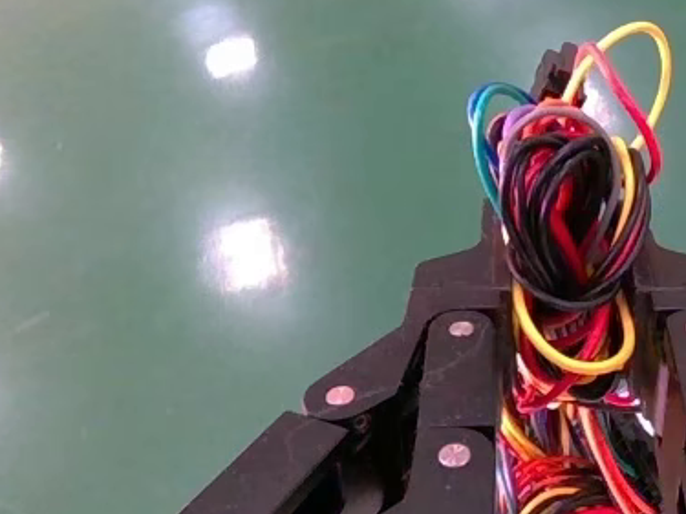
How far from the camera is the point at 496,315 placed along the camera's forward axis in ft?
0.397

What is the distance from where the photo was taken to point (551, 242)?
127 mm

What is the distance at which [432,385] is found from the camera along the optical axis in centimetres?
10.3

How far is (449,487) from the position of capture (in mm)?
86

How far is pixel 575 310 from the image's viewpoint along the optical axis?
5.00 inches

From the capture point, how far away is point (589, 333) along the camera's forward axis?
13.1 cm
